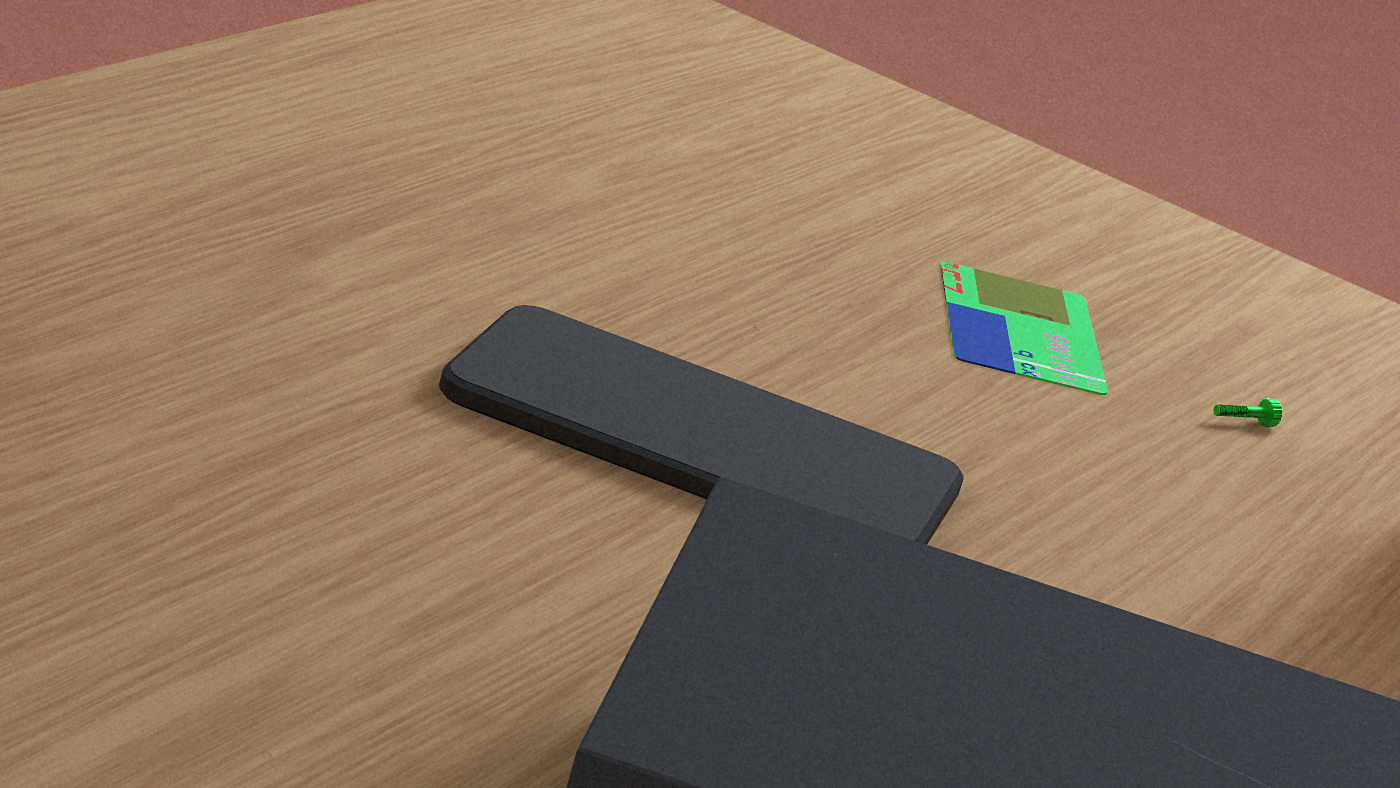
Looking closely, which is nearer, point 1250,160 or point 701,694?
point 701,694

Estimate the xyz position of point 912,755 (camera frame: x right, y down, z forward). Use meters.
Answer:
(0.047, 0.080, 0.738)

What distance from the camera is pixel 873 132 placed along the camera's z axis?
4.284 feet

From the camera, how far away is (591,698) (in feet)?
2.802

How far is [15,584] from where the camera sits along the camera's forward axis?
831 mm

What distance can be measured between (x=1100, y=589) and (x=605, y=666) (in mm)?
186

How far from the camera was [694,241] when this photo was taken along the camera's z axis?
115.5cm

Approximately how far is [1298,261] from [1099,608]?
498mm

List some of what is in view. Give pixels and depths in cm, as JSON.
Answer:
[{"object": "bolt", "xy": [1262, 412], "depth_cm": 113.2}, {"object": "card", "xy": [1022, 328], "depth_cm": 115.8}]

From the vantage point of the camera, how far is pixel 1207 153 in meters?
3.552

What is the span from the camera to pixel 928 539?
98.0cm

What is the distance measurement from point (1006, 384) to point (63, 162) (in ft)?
1.044

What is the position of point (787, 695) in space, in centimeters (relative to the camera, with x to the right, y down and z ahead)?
(2.0, 6.8, 74.8)

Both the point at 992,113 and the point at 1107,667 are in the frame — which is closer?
the point at 1107,667

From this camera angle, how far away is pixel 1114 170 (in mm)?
3423

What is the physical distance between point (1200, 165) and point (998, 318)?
2.397m

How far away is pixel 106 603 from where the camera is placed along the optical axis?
2.738 feet

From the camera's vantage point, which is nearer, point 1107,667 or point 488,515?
point 1107,667
